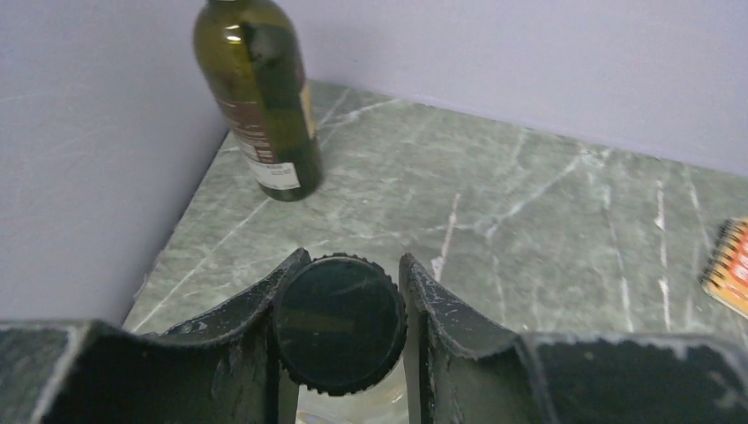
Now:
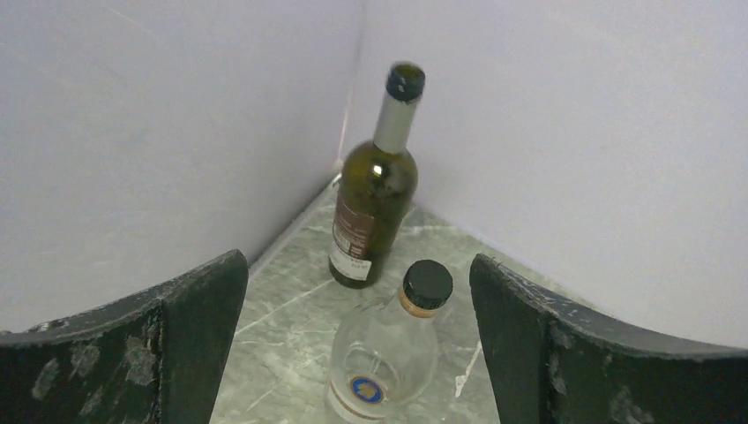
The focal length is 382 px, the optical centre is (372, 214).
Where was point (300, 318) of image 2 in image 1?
[243, 251]
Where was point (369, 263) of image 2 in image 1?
[290, 165]
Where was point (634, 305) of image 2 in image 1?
[620, 123]
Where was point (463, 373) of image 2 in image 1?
[439, 254]
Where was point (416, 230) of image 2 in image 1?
[354, 115]
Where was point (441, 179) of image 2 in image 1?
[362, 44]
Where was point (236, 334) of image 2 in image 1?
[176, 289]
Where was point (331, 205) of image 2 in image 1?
hidden
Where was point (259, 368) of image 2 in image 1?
hidden
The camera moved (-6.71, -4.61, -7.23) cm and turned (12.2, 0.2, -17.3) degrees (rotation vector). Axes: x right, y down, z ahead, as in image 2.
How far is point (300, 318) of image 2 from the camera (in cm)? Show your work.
In image 1: (243, 251)
Lens distortion: small
Without the rotation = (243, 251) rotated by (-12.2, -0.2, 17.3) degrees = (219, 292)
Disparity in x = 219 - 300 = -81 px
Pixels from centre = 219 - 372 = -153 px
Depth = (focal length * move right - pixels from centre * move ahead) / disparity = (382 * (-6.71) - (-153) * (-7.23)) / (-81) = (-2563.22 - 1106.19) / (-81) = -3669.41 / (-81) = 45.3 cm
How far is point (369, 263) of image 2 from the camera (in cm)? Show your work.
In image 1: (290, 165)
Lens distortion: small
Without the rotation = (290, 165) rotated by (-12.2, -0.2, 17.3) degrees = (295, 223)
Disparity in x = 295 - 369 = -74 px
Pixels from centre = 295 - 372 = -77 px
Depth = (focal length * move right - pixels from centre * move ahead) / disparity = (382 * (-6.71) - (-77) * (-7.23)) / (-74) = (-2563.22 - 556.71) / (-74) = -3119.93 / (-74) = 42.2 cm
